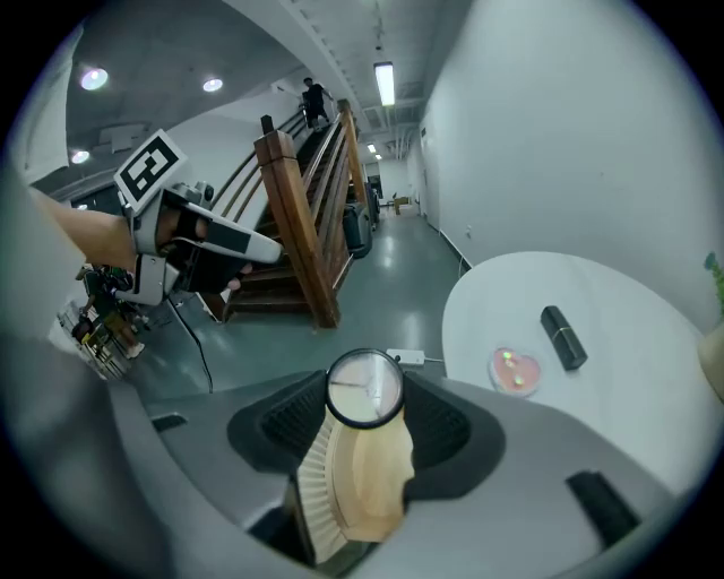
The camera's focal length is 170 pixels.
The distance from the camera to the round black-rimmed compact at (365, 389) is 0.10 m.
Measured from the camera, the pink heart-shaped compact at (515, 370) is 0.12 m away.
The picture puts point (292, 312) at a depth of 1.53 m.
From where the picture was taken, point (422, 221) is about 3.82 m away.
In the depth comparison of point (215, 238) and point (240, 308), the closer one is point (215, 238).
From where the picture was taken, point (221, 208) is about 1.63 m away.
